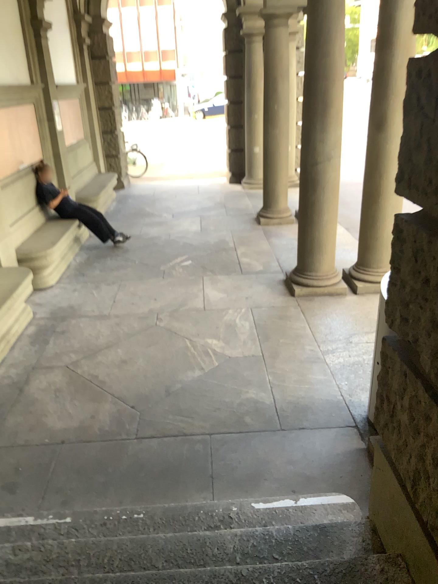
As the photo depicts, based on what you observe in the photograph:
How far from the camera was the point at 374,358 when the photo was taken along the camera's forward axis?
3279mm

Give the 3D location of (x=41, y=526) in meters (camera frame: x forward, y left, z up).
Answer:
(2.39, 0.87, -1.19)

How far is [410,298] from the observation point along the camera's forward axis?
173 cm

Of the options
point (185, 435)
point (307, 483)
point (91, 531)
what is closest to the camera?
point (91, 531)

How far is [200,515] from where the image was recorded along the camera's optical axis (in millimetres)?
2449

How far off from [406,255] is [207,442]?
200cm

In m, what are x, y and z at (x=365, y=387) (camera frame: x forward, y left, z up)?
(3.69, -1.11, -0.77)

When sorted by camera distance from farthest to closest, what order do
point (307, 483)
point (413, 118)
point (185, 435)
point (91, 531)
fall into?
1. point (185, 435)
2. point (307, 483)
3. point (91, 531)
4. point (413, 118)

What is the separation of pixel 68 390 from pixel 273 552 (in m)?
2.27

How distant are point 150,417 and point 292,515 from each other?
138cm

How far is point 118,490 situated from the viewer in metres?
2.84

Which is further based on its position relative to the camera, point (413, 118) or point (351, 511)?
point (351, 511)

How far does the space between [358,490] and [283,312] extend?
2.34m

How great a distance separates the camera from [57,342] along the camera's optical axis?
454 centimetres

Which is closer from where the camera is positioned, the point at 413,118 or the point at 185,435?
the point at 413,118

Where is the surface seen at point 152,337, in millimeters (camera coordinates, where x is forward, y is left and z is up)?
(4551, 608, -486)

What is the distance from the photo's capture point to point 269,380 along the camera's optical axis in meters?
3.84

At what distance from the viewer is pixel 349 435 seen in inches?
126

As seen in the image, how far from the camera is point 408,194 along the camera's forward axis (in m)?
1.64

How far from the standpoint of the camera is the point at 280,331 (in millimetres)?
4578

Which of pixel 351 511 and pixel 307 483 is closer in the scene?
pixel 351 511

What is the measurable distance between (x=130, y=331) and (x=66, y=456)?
1684 millimetres

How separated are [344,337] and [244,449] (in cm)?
172
